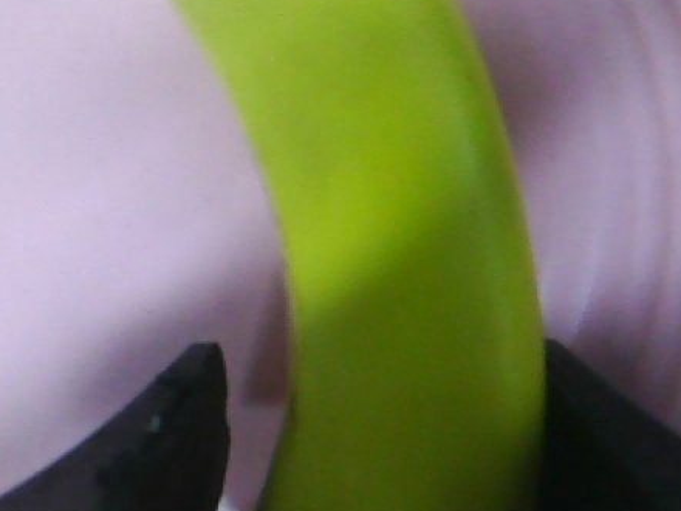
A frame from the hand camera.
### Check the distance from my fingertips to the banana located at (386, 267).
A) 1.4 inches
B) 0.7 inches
A)

